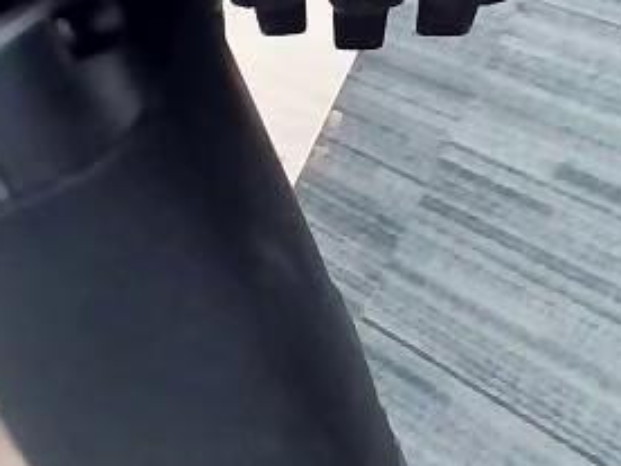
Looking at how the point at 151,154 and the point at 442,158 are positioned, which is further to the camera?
the point at 442,158

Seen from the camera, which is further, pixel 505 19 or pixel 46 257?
pixel 505 19

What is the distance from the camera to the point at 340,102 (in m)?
0.676

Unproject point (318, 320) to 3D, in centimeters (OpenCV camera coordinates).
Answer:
(0.1, 0.8, 6.2)

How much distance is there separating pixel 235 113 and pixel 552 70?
592 millimetres

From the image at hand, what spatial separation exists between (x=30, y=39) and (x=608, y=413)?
0.614 m

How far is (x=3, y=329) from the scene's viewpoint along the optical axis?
0.174ft

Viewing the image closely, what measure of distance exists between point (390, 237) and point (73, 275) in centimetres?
61.0

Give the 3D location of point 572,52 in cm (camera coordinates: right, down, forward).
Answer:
(22.4, -15.5, 58.7)

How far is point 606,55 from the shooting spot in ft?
1.889

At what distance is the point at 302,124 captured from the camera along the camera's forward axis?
2.196ft

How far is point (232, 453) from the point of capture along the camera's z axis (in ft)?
0.193

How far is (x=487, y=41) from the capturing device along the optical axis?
615 mm

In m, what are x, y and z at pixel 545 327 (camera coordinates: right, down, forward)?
(0.194, 0.075, 0.601)

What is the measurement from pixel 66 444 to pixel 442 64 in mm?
618

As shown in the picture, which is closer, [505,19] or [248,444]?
[248,444]

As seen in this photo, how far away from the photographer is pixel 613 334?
1.905 feet

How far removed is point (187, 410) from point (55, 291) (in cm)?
1.4

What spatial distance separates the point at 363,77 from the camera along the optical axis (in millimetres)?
666

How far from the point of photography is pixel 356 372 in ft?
0.225
